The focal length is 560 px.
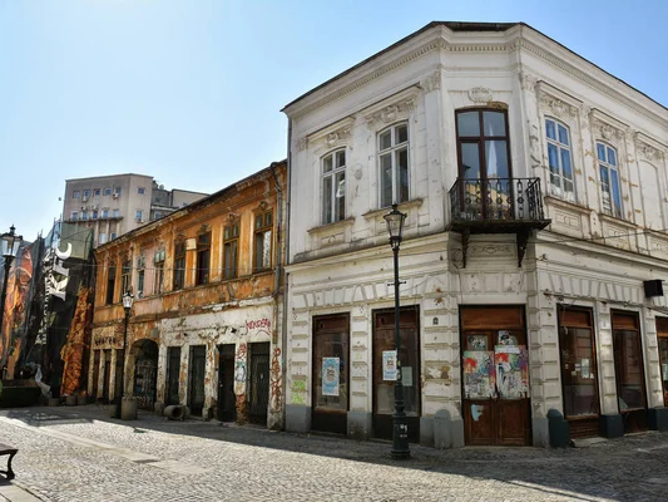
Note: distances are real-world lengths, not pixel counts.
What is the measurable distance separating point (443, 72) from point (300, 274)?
656cm

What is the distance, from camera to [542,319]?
1168cm

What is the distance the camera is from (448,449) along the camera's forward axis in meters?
11.1

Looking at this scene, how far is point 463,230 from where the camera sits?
11702mm

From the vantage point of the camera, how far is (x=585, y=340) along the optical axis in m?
12.8

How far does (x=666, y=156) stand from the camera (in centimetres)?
1714

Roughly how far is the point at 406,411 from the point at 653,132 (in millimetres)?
11570

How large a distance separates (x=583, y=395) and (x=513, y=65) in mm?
7619

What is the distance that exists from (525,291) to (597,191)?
4195 millimetres

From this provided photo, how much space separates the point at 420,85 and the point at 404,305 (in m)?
5.20

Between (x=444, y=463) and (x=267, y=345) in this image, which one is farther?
(x=267, y=345)

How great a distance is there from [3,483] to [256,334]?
928 centimetres

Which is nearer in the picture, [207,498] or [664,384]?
[207,498]

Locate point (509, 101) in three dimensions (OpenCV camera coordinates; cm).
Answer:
(404, -345, 1292)

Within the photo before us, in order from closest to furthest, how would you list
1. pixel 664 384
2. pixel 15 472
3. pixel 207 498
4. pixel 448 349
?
pixel 207 498, pixel 15 472, pixel 448 349, pixel 664 384

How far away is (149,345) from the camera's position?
24.5 meters

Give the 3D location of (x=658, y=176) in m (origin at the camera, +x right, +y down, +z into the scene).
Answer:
(9.67, -2.22, 16.73)

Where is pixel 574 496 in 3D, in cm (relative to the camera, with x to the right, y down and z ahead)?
(310, 316, 723)

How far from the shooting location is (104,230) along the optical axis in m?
68.2

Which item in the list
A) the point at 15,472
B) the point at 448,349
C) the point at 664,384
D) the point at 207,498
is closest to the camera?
the point at 207,498

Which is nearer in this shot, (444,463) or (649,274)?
(444,463)

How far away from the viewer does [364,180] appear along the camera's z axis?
14.4 metres

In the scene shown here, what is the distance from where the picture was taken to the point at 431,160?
12.7 meters
